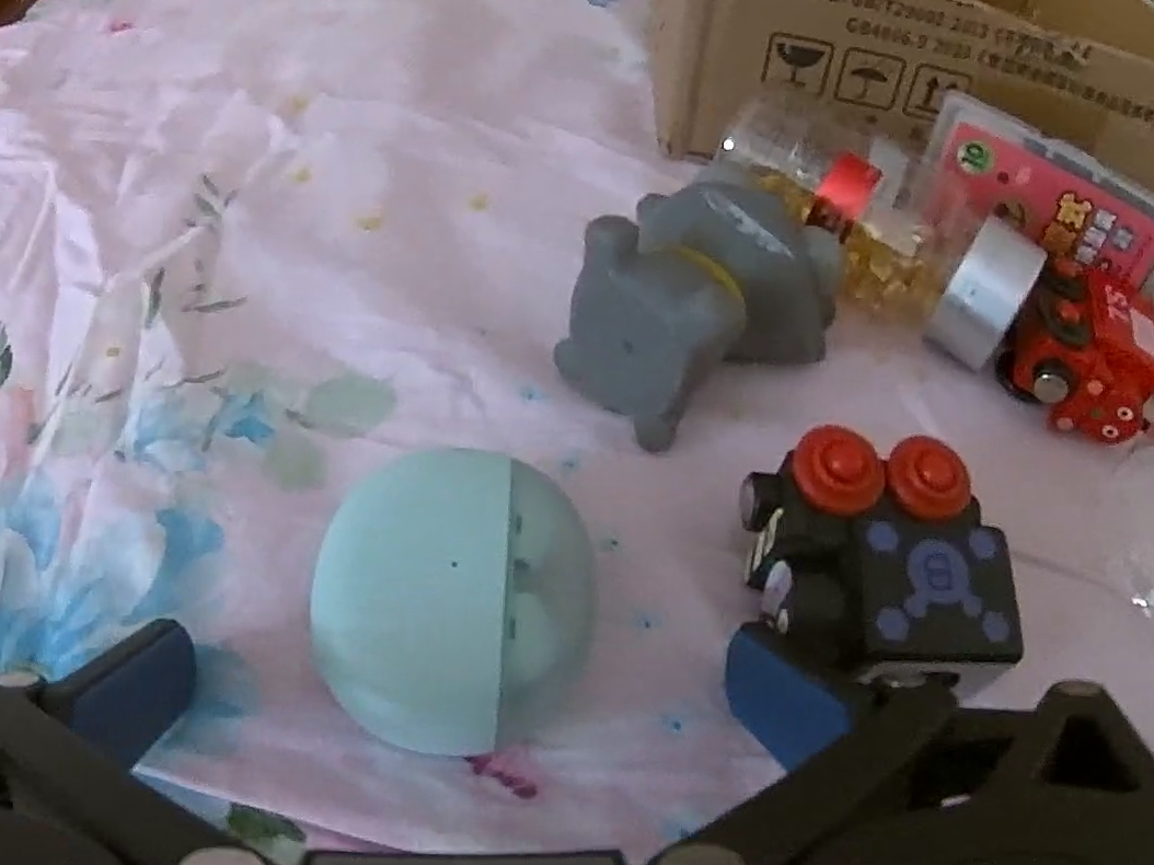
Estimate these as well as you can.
Q: If a cursor that belongs on the black block toy sat on the pale blue ball instead, which way would it be off, right or left?
(A) right
(B) left
A: (B)
Q: If the image were flipped left-to-right, on which side of the pale blue ball would the black block toy be, right or left?
(A) left
(B) right
A: (A)
